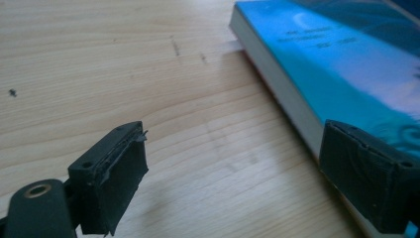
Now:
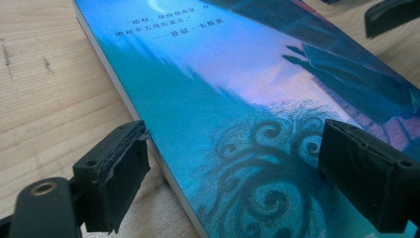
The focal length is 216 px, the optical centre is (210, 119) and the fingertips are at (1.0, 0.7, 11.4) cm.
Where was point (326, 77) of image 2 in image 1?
out of view
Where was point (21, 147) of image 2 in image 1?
[195, 115]
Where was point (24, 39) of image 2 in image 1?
[185, 37]
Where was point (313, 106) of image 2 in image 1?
out of view
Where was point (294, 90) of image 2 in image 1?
out of view
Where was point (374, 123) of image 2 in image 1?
out of view
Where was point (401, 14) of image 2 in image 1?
out of view
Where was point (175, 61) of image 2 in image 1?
[324, 68]
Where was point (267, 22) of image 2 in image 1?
[397, 44]
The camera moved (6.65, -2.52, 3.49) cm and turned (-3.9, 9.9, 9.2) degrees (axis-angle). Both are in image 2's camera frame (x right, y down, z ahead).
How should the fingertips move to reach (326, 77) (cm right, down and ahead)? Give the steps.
Match in image 1: out of view, so can't triangulate
Estimated depth ~ 12.9 cm
Right of the camera = (x - centre x) * depth / focal length = (326 - 210) * 12.9 / 216 = 6.9 cm
Down from the camera = (y - centre y) * depth / focal length = (77 - 119) * 12.9 / 216 = -2.5 cm
Offset = (right, down, depth) - fingertips = (6.9, -2.5, 12.9) - (1.0, 0.7, 11.4) = (5.9, -3.2, 1.5) cm
Between the fingers? no
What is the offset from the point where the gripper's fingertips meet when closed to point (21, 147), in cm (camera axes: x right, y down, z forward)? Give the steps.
Match in image 1: (195, 115)
Lens distortion: small
Corrected for the turn = (195, 115) rotated by (3.9, -9.9, -9.2) degrees = (155, 106)
Disparity in x = 155 - 21 = 134 px
Pixels from centre = 155 - 210 = -55 px
Depth = (focal length * move right - pixels from centre * move ahead) / disparity = (216 * 6.65 - (-55) * 3.49) / 134 = (1436.4 - (-191.95)) / 134 = 1628.35 / 134 = 12.2 cm
Right of the camera = (x - centre x) * depth / focal length = (21 - 210) * 12.2 / 216 = -10.7 cm
Down from the camera = (y - centre y) * depth / focal length = (147 - 119) * 12.2 / 216 = 1.6 cm
Offset = (right, down, depth) - fingertips = (-10.7, 1.6, 12.2) - (1.0, 0.7, 11.4) = (-11.7, 0.9, 0.8) cm
Between the fingers? no
